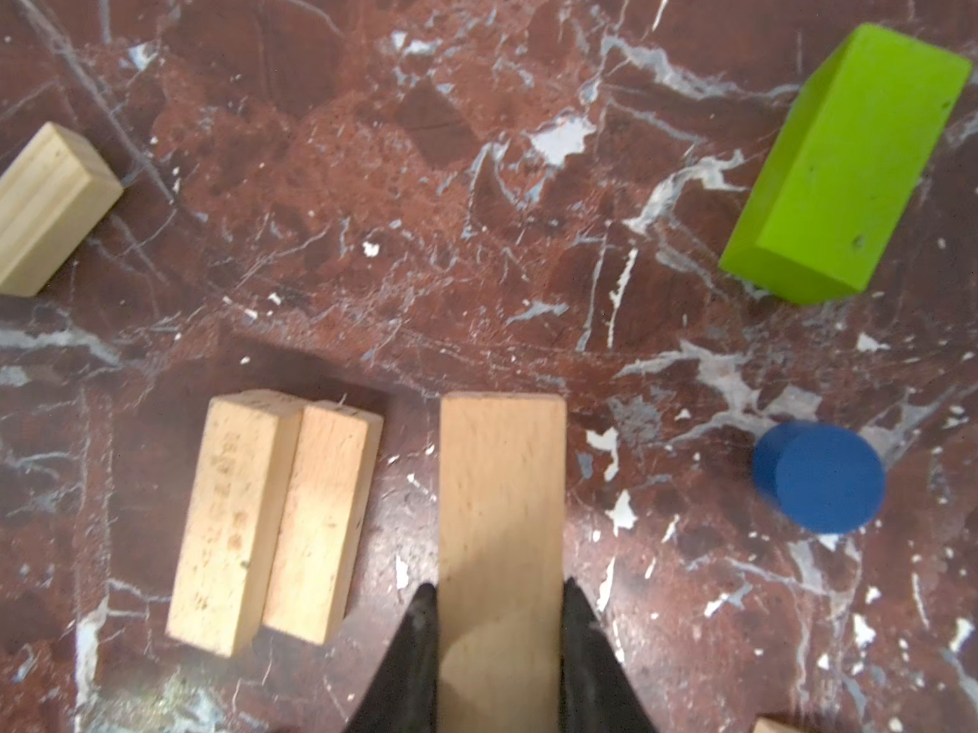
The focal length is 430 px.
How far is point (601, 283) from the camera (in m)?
0.151
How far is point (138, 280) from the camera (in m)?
0.176
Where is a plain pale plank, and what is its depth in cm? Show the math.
Location: (502, 432)
Edge pixels: (439, 564), (561, 566)
Size in the image = sqrt((561 - 439)^2 + (566 - 564)^2) = 122 px
Actual size ≈ 2.4 cm
Depth = focal length * actual size / size in the image = 430 * 2.4 / 122 = 8.5 cm
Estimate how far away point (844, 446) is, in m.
0.127
